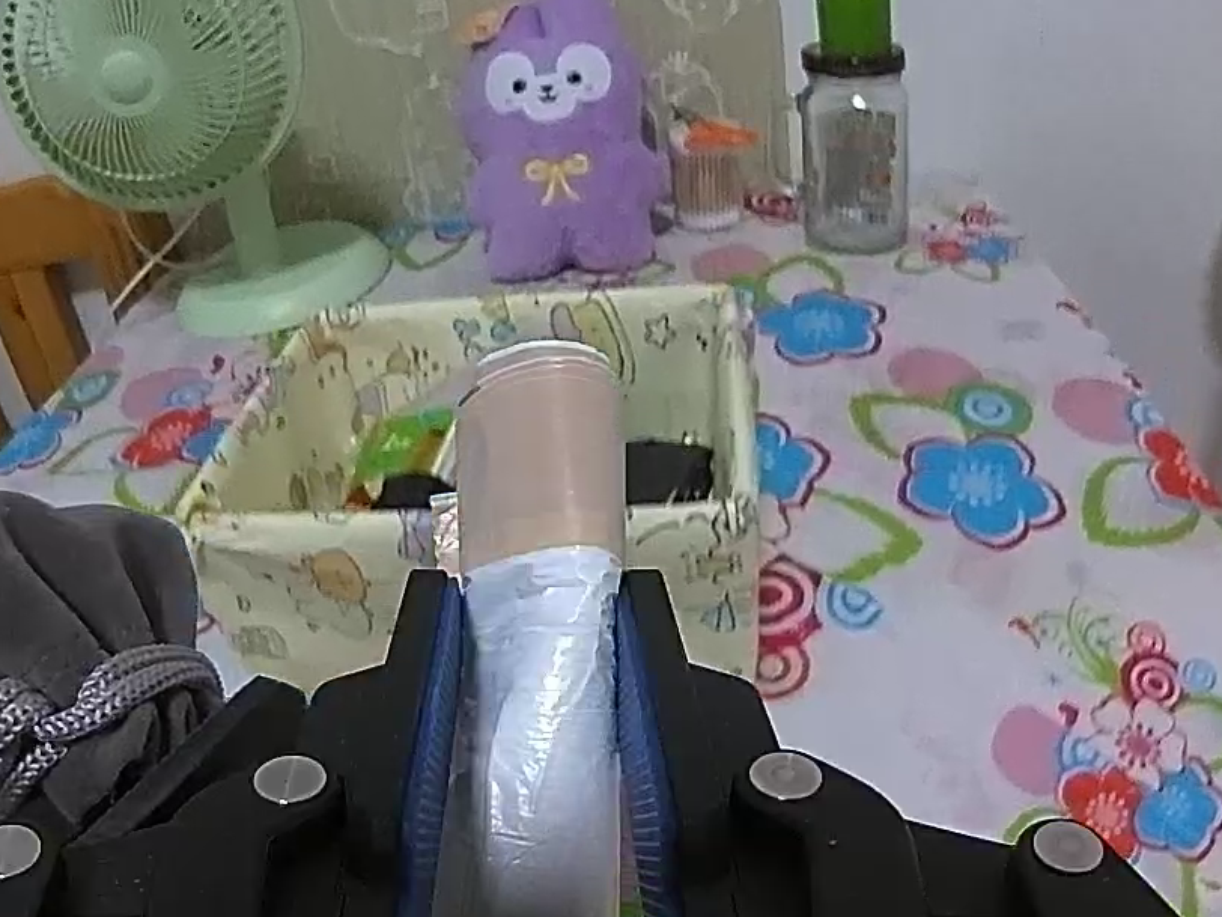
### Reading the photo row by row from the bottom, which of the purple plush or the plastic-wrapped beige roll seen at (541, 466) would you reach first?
the plastic-wrapped beige roll

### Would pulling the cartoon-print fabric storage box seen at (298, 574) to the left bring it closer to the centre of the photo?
no

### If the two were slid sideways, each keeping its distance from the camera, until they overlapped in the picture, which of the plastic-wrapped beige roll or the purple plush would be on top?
the plastic-wrapped beige roll

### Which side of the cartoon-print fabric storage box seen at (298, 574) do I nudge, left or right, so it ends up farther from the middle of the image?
right

